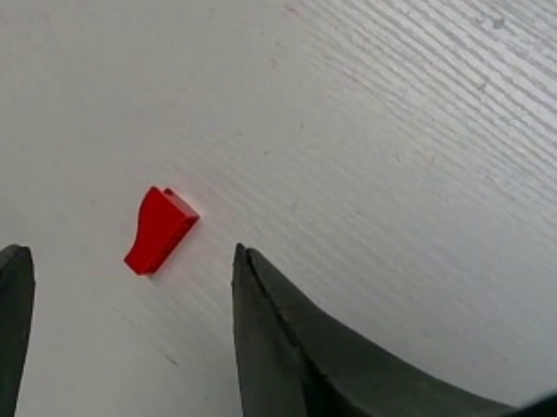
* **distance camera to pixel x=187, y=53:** 29 centimetres
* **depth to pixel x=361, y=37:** 28 centimetres
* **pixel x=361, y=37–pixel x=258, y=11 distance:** 4 centimetres
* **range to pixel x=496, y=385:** 26 centimetres
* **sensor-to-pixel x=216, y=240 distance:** 29 centimetres
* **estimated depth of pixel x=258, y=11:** 29 centimetres
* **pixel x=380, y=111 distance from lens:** 27 centimetres
